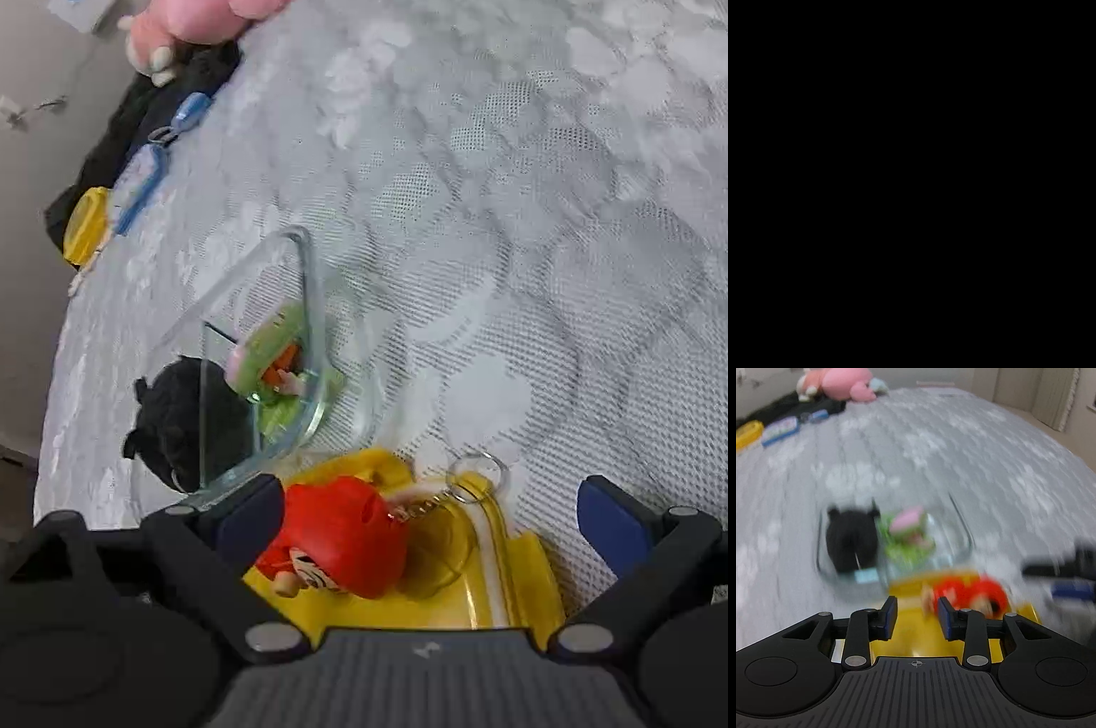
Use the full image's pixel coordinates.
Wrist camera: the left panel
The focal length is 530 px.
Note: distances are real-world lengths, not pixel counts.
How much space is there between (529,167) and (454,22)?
217mm

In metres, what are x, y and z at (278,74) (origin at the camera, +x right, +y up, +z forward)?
(-0.122, 0.376, 0.620)

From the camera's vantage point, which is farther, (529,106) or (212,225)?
(212,225)

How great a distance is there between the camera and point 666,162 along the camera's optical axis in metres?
0.198

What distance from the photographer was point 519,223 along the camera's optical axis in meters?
0.246

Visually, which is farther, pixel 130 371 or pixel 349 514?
pixel 130 371

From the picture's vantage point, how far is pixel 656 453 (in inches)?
6.41

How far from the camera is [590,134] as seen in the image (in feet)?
0.770

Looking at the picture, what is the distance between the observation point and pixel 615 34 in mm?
246

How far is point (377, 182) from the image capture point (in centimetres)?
34.8

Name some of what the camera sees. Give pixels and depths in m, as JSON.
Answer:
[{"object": "grey quilted bed", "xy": [643, 163], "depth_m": 0.207}]

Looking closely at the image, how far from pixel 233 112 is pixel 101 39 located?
0.800 m

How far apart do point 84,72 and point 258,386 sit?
134.0 centimetres

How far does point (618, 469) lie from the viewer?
17.1 centimetres

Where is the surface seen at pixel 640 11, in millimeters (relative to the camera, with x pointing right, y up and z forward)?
(159, 216, 237)

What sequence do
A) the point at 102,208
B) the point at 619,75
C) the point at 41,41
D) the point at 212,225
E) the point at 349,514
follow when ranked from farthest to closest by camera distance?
the point at 41,41
the point at 102,208
the point at 212,225
the point at 619,75
the point at 349,514

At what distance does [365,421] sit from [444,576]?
3.80 inches

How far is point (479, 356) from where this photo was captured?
0.234 m
